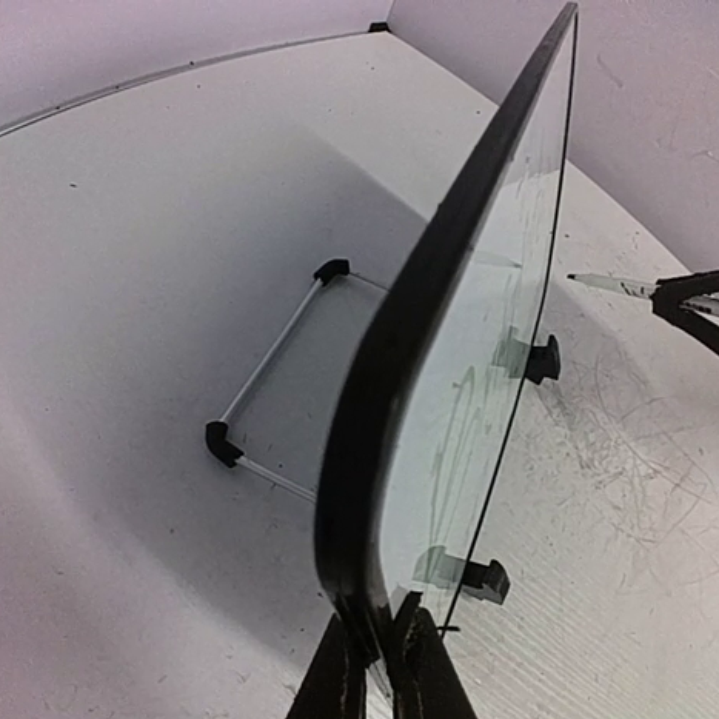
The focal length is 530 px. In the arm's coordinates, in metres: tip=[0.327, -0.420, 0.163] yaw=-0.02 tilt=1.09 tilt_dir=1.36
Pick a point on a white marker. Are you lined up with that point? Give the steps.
White marker: at (712, 307)
Spot straight below the gripper: (276, 655)
Offset right in the picture: about 0.212 m
Offset up in the picture: about 0.167 m
Picture right, in the arm's axes = (cos(yaw), sin(yaw)) = (cos(-0.02), sin(-0.02)) = (1.000, -0.020)
Picture up, in the arm's axes = (-sin(yaw), cos(yaw)) = (0.020, 1.000)
Move = offset right * picture right + offset up * picture up = 0.212 * (1.000, -0.020) + 0.167 * (0.020, 1.000) = (0.215, 0.163) m
Target = tip + move = (0.327, -0.420) + (0.215, 0.163) = (0.542, -0.257) m
Length of the move = sqrt(0.215^2 + 0.163^2) = 0.270 m
Lined up (within 0.02 m)? 0.270 >= 0.02, so no
